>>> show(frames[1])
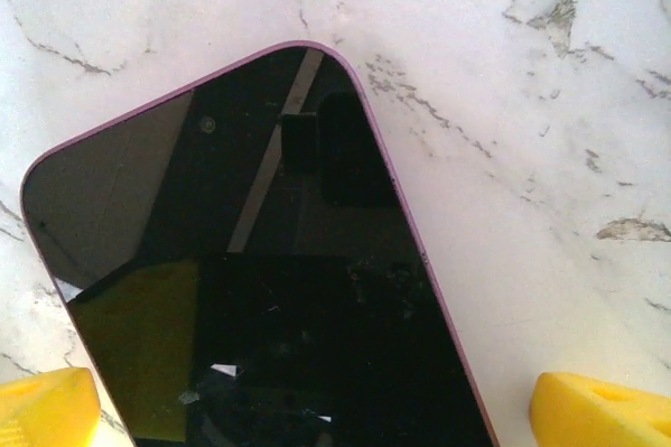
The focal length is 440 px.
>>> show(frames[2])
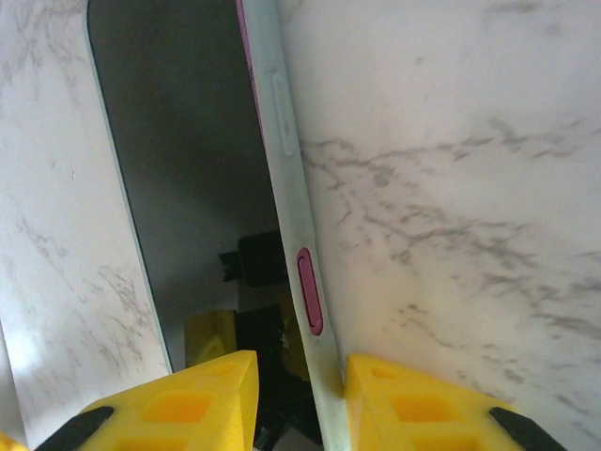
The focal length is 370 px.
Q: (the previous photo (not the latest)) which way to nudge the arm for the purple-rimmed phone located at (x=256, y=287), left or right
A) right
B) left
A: B)
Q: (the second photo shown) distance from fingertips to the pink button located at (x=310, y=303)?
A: 1.9cm.
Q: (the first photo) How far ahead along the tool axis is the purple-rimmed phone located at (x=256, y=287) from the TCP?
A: 0.5cm.
